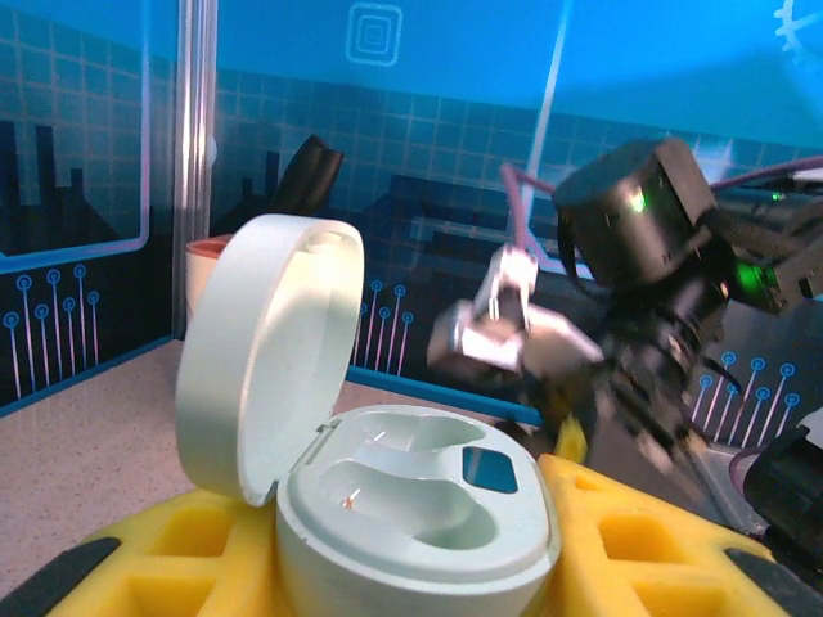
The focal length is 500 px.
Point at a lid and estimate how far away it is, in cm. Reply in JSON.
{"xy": [304, 334], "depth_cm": 9.0}
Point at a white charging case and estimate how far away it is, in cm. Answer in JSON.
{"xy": [392, 530], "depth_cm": 5.8}
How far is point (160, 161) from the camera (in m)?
0.71
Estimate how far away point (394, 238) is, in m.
0.73
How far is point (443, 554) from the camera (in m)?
0.06
